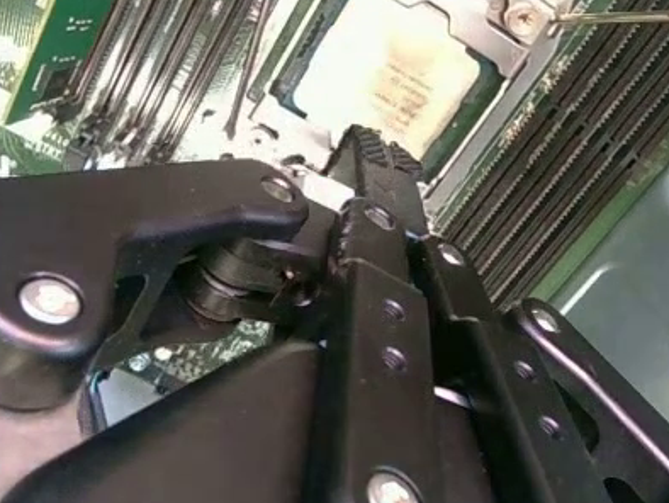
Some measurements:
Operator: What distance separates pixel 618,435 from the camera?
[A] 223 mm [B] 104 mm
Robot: B
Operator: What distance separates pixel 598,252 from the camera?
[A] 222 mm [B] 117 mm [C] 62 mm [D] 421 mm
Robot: A
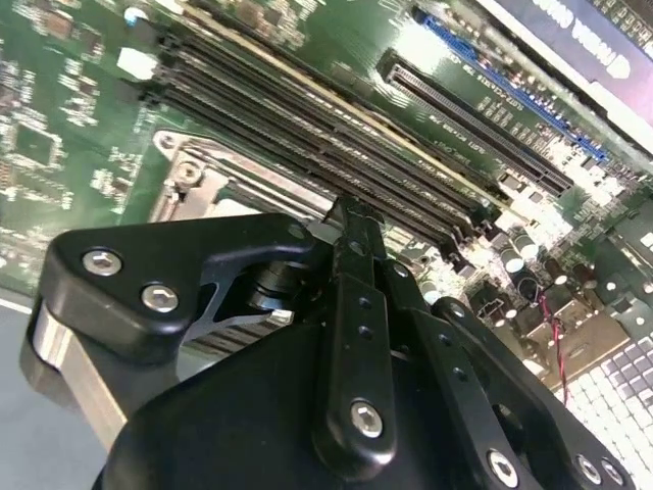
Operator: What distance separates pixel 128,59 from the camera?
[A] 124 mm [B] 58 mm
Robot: A
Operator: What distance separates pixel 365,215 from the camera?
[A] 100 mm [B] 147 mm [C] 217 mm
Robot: B
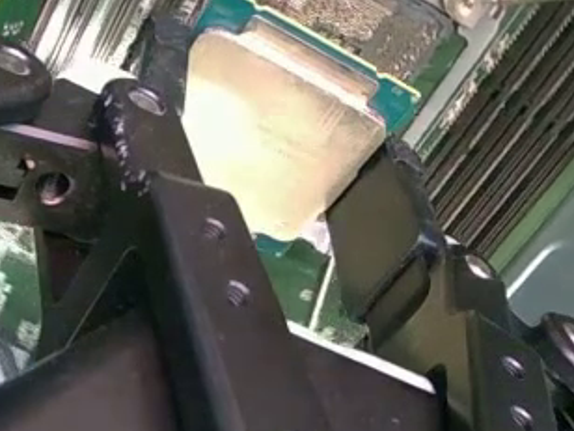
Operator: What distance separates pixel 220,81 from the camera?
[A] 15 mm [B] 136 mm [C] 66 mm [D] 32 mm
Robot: B
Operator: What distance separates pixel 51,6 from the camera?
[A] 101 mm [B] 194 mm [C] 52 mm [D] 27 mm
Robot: B
